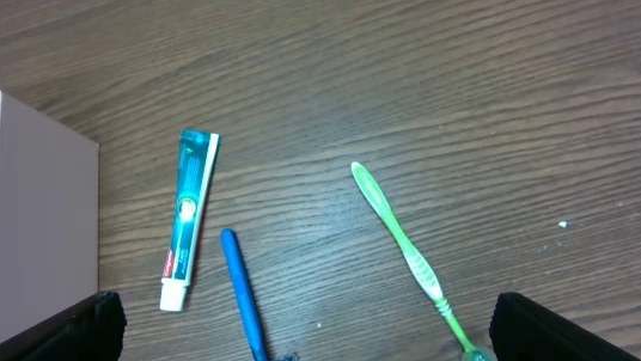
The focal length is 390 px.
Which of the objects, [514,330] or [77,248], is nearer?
[514,330]

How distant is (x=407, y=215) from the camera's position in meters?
0.304

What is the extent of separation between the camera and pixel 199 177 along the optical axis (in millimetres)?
313

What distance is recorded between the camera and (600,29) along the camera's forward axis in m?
0.333

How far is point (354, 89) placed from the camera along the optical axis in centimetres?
33.8

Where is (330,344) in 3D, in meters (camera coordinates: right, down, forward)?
(0.007, 0.119, 0.283)

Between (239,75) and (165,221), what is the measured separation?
0.146 metres

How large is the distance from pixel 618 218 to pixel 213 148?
315 mm

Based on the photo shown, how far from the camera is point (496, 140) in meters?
0.314

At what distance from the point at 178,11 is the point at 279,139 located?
178mm

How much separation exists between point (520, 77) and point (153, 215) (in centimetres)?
32.8

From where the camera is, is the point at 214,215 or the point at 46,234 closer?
the point at 46,234

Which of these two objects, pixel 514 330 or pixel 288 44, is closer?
pixel 514 330

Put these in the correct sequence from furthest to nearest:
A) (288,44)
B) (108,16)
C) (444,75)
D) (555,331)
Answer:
(108,16)
(288,44)
(444,75)
(555,331)

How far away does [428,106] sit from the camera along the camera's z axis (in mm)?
327

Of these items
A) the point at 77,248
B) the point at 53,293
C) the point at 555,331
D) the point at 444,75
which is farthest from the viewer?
the point at 444,75

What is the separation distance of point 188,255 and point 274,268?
2.62 inches

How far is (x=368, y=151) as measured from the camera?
321mm

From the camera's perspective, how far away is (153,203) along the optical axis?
0.325 meters

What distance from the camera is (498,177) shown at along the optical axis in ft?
1.005

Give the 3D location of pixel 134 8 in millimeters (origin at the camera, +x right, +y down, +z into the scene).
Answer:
(-191, -177, 385)

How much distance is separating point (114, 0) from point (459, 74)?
353 millimetres

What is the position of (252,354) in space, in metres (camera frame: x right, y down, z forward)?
(-0.050, 0.128, 0.285)
